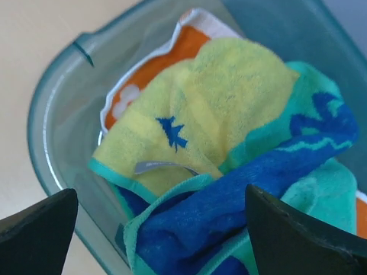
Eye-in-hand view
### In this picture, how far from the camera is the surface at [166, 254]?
17.3 centimetres

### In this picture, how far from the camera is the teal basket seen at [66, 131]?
21.3 centimetres

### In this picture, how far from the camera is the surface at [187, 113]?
23.6 centimetres

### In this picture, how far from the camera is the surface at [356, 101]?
25.7 centimetres

